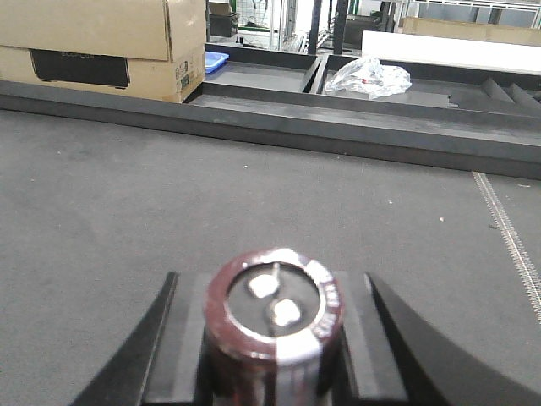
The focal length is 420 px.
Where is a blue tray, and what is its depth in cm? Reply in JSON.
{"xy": [215, 61], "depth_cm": 182.0}
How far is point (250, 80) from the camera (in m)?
1.65
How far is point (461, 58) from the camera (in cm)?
195.2
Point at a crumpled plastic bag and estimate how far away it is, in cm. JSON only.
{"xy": [368, 76], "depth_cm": 151.6}
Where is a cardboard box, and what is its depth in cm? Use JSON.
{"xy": [93, 38], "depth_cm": 94.9}
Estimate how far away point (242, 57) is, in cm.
191.8
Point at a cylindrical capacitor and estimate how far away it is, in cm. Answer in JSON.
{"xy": [275, 326], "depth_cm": 8.4}
